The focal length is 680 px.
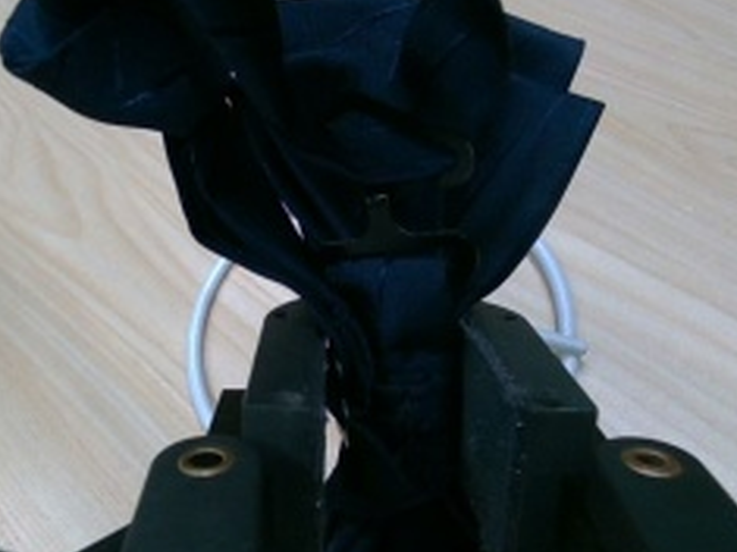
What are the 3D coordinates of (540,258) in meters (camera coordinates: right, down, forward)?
(0.061, -0.006, 0.249)

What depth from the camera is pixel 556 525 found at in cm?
7.7

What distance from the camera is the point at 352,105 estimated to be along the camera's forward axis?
0.09 meters

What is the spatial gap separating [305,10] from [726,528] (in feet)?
0.25

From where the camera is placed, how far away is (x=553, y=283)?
242mm

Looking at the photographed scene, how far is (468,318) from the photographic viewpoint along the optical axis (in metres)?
0.10

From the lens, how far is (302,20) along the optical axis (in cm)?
9.2

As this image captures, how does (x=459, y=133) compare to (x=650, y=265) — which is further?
(x=650, y=265)

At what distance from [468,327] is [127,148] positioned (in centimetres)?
25.4

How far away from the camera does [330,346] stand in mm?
93

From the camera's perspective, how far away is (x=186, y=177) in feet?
0.29

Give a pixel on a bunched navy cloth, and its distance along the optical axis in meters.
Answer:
(359, 127), 0.093 meters

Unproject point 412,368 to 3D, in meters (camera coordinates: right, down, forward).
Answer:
(0.006, 0.013, 0.093)

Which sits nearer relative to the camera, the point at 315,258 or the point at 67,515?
the point at 315,258

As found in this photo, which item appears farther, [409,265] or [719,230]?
[719,230]

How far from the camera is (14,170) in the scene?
12.15 inches

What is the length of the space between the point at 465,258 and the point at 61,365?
20.4 centimetres

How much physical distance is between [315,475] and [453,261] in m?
0.04
